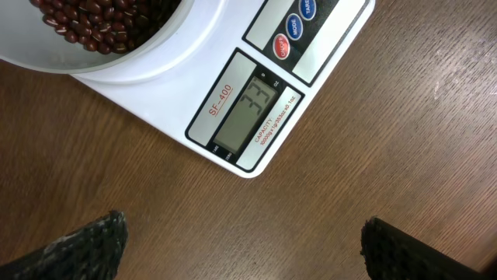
<question>How far would I have to move to get from the display at pixel 251,107 to the white scale at pixel 221,86 in a straight line?</question>
<answer>Somewhere around 2.4 cm.</answer>
<question>Set the gripper width for the display at pixel 251,107: how wide is it?</question>
<answer>Close to 1.8 cm.</answer>
<question>In the real world, how long is the display at pixel 251,107?</question>
<answer>That's around 5.2 cm.</answer>
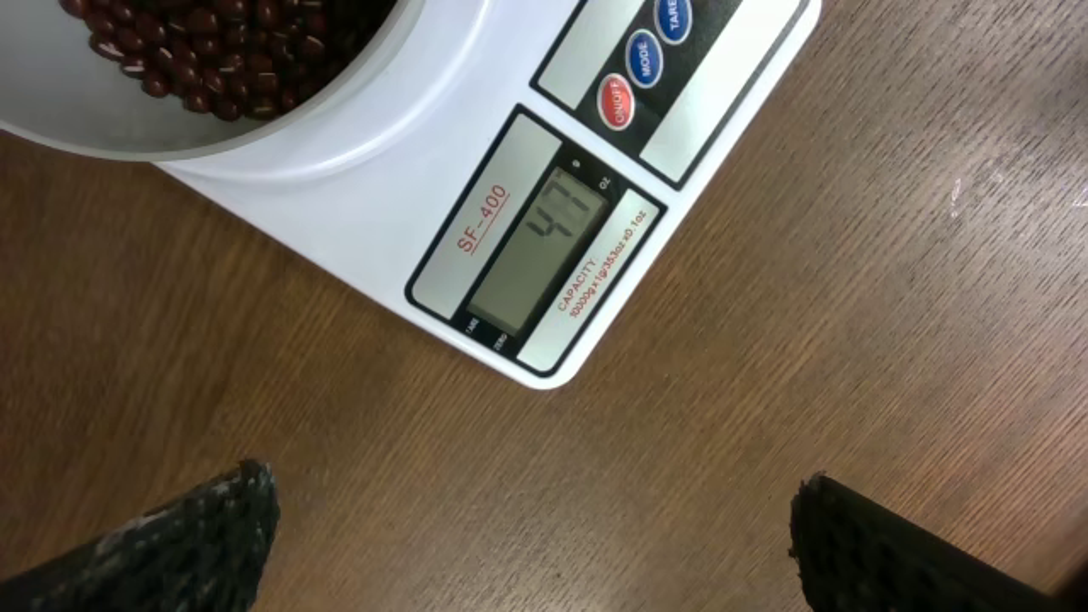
<question>How far would I have to move to get from the white scale at pixel 488,187 to the display at pixel 549,235 in a straight line?</question>
<answer>Somewhere around 2.4 cm.</answer>
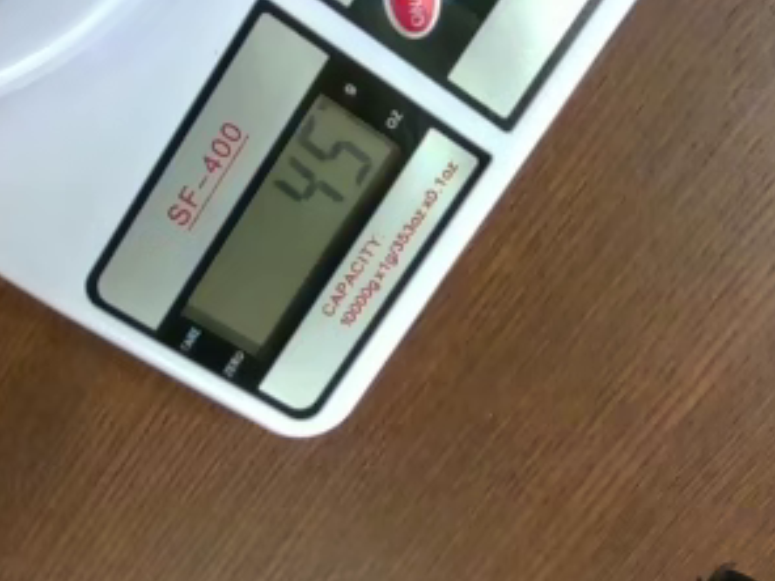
<question>How far would I have to move to get from the display at pixel 339,153 to the white scale at pixel 216,126 in a straight line?</question>
<answer>Somewhere around 2.5 cm.</answer>
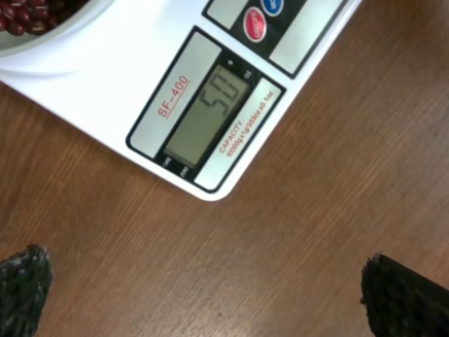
<question>How far would I have to move to get from the display at pixel 222,95 to the white scale at pixel 181,93 in a straight line?</question>
<answer>Somewhere around 2.1 cm.</answer>
